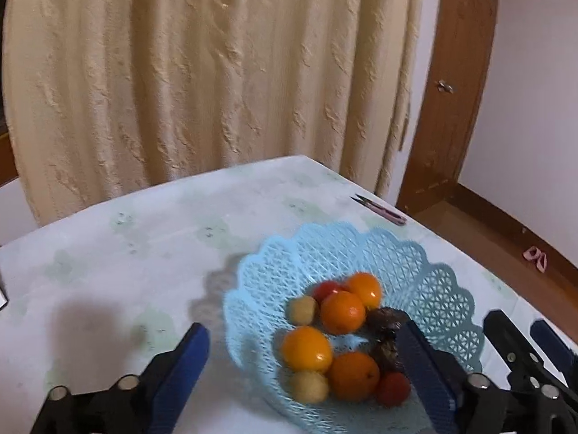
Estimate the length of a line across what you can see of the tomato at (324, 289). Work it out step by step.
Real size ≈ 2.8 cm
Endpoints: (313, 297), (337, 282)
Size in the image = sqrt((337 - 313)^2 + (297 - 282)^2) = 28 px
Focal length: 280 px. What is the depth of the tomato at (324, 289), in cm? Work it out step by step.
Depth = focal length * real size / size in the image = 280 * 2.8 / 28 = 28.0 cm
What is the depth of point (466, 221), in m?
2.036
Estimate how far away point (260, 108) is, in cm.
71.6
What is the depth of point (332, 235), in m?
0.293
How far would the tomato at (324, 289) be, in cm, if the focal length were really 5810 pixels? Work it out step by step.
Depth = focal length * real size / size in the image = 5810 * 2.8 / 28 = 581.0 cm
